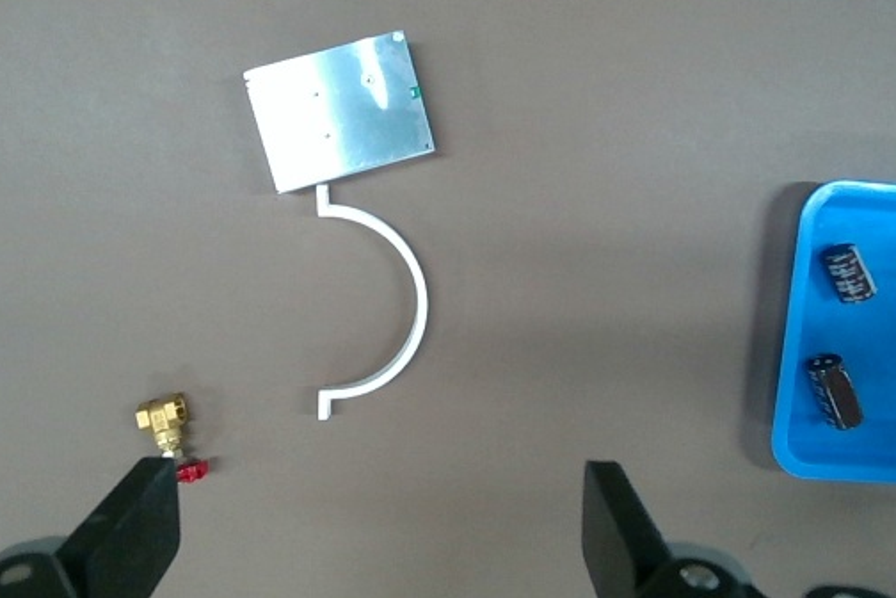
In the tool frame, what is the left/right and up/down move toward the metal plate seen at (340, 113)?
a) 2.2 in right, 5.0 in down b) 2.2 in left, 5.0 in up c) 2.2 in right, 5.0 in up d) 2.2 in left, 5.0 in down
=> b
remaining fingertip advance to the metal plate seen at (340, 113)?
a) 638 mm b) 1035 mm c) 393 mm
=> c
